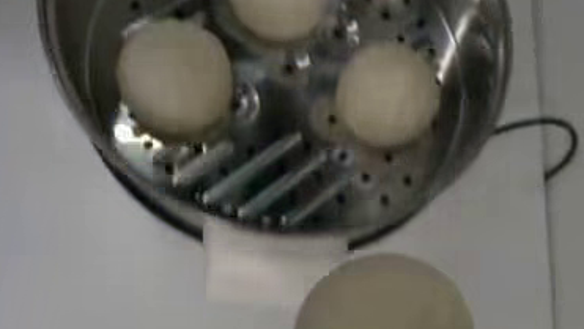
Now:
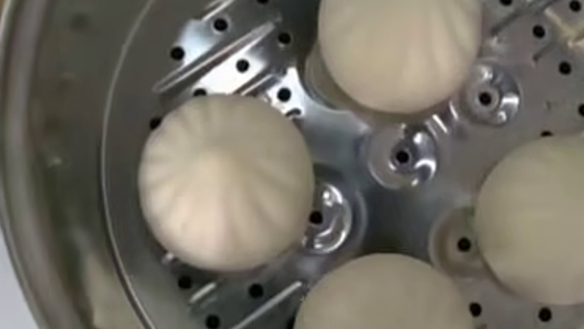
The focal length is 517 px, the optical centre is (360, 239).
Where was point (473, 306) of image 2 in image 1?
[341, 154]
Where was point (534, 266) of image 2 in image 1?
[371, 115]
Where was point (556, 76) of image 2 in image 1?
[380, 21]
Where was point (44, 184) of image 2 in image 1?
[65, 55]
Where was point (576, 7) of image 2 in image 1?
out of view
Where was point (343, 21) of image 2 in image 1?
out of view
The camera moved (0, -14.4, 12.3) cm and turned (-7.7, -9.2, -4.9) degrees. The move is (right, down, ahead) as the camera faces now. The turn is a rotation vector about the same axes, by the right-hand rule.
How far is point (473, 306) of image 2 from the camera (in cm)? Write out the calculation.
Same point in image 1: (341, 154)
Lens distortion: small
Without the rotation = (341, 154) rotated by (7.7, 9.2, 4.9) degrees = (436, 82)
Disparity in y = 82 − 306 = -224 px
Pixels from centre = 82 − 239 = -157 px
Depth = (focal length × move down − pixels from centre × move ahead) ÷ disparity = (517 × (-14.4) − (-157) × 12.3) ÷ (-224) = (-7444.8 − (-1931.1)) ÷ (-224) = -5513.7 ÷ (-224) = 24.6 cm
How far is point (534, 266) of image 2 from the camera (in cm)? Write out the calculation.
Same point in image 1: (371, 115)
Lens distortion: small
Without the rotation = (371, 115) rotated by (7.7, 9.2, 4.9) degrees = (472, 41)
Disparity in y = 41 − 266 = -225 px
Pixels from centre = 41 − 239 = -198 px
Depth = (focal length × move down − pixels from centre × move ahead) ÷ disparity = (517 × (-14.4) − (-198) × 12.3) ÷ (-225) = (-7444.8 − (-2435.4)) ÷ (-225) = -5009.4 ÷ (-225) = 22.3 cm
